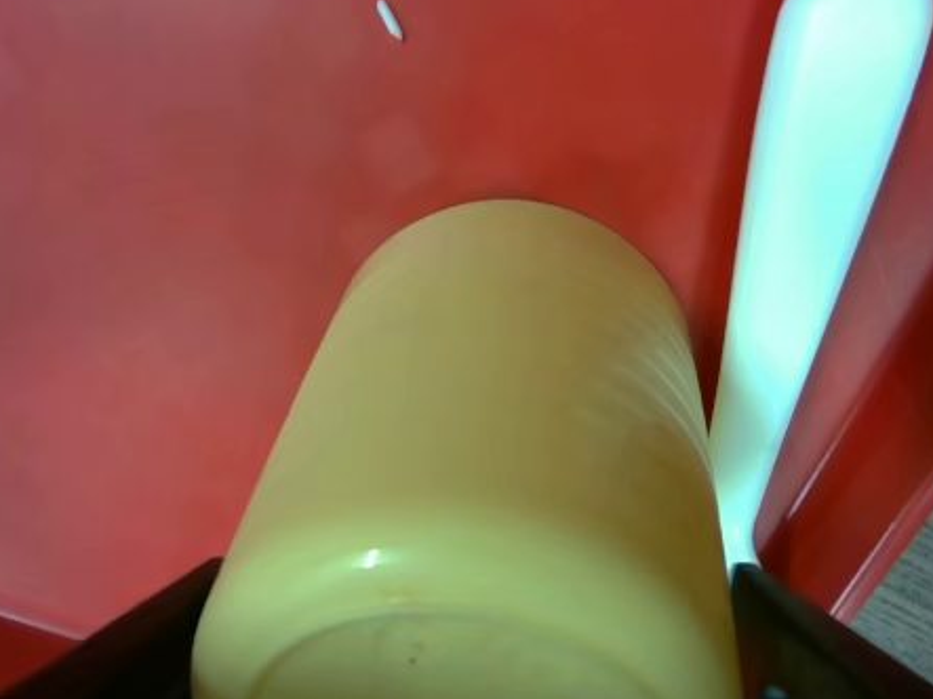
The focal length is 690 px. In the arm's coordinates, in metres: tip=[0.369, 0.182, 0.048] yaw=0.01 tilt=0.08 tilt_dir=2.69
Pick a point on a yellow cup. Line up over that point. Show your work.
Yellow cup: pixel (474, 573)
Going straight down, the gripper lands at: (500, 406)
Gap right in the picture ≈ 0.001 m
Gap up in the picture ≈ 0.024 m, after correcting for the viewing angle (in raw pixels, the point is below the landing spot)
Picture right, in the arm's axes = (cos(yaw), sin(yaw)) = (cos(0.01), sin(0.01)) = (1.000, 0.010)
Picture up, in the arm's axes = (-sin(yaw), cos(yaw)) = (-0.010, 1.000)
Move = gap right * picture right + gap up * picture up = 0.001 * (1.000, 0.010) + 0.024 * (-0.010, 1.000) = (0.001, 0.024) m
Goal = tip + move = (0.369, 0.182) + (0.001, 0.024) = (0.370, 0.206) m
Distance to move = sqrt(0.001^2 + 0.024^2) = 0.024 m
Lined up to begin with (within 0.02 m)? 0.024 >= 0.02, so no
